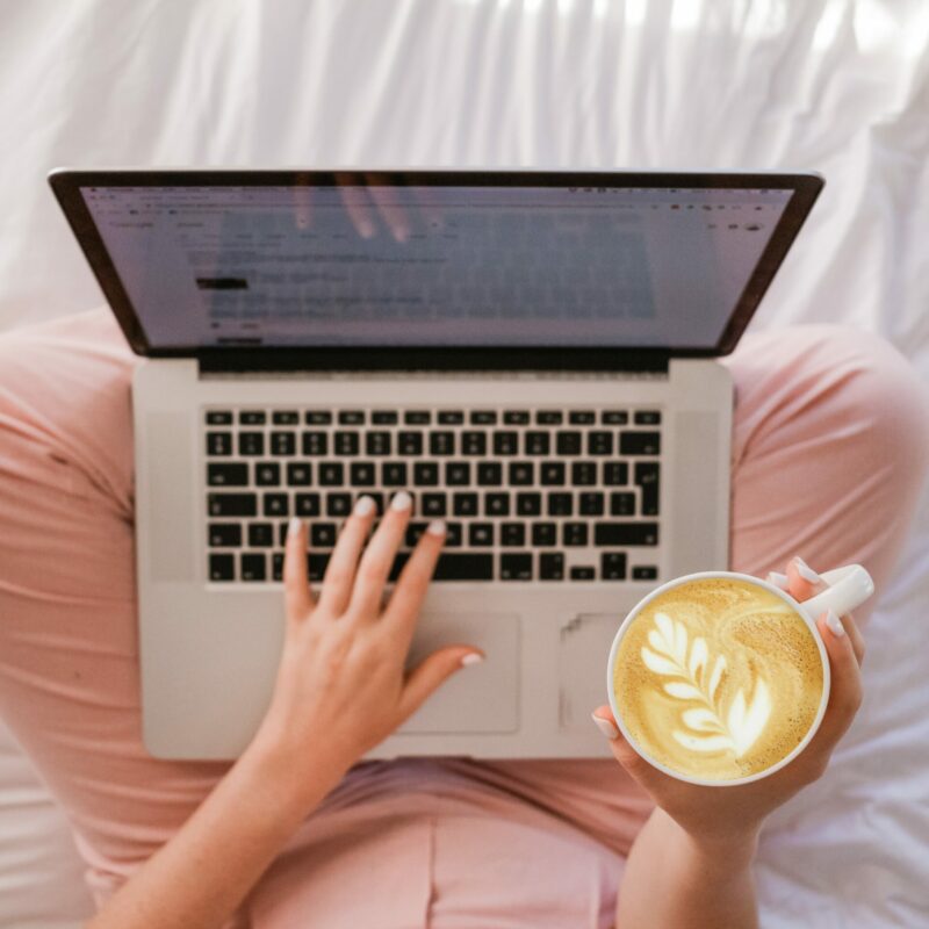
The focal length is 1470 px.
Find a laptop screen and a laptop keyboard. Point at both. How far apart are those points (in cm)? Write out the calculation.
Laptop screen: pixel (431, 261), depth ≈ 79.4 cm
Laptop keyboard: pixel (447, 476), depth ≈ 85.0 cm
Offset in the image plane ≈ 11.7 cm
Depth offset = 85.0 − 79.4 = 5.6 cm
Total distance = √(offset in the image plane² + depth offset²) = √(11.7² + 5.6²) = 13.0 cm
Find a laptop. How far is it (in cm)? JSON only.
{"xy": [433, 408], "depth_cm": 84.6}
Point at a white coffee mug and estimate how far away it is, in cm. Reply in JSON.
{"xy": [832, 597], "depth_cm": 66.4}
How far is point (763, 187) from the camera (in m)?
0.744
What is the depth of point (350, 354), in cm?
84.8
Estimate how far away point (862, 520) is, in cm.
85.4
